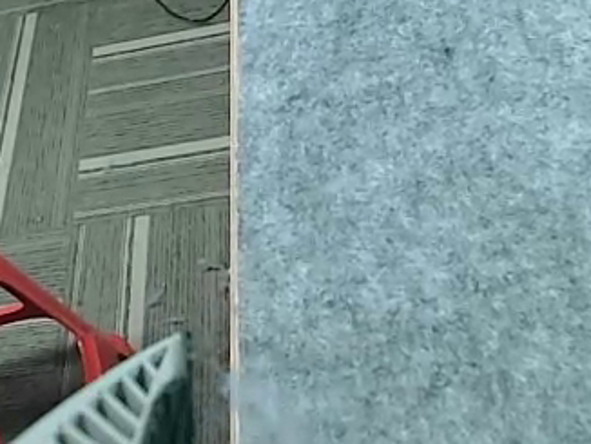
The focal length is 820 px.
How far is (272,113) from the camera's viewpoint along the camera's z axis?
29.5cm

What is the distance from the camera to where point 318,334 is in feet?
0.805

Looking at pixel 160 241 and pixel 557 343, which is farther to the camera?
pixel 160 241

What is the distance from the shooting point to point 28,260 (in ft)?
4.251

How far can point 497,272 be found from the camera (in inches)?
9.55

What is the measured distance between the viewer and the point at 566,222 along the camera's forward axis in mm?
247

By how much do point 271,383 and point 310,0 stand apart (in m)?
0.157

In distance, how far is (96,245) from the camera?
4.199 ft

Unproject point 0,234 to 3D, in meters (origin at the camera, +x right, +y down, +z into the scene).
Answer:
(-0.485, 0.021, 1.337)

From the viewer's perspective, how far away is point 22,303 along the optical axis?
96.5cm

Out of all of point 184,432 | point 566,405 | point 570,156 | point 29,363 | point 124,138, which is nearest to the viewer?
point 184,432

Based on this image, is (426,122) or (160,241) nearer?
(426,122)

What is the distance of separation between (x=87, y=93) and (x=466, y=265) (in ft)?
4.292

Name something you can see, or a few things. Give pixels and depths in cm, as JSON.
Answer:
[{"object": "mat", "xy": [515, 46], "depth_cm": 28.6}]

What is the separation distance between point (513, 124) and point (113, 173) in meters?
1.143

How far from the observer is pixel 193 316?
1.178m

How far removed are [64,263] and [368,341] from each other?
1.105 m

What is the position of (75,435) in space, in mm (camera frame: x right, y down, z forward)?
(-27, 26, 99)
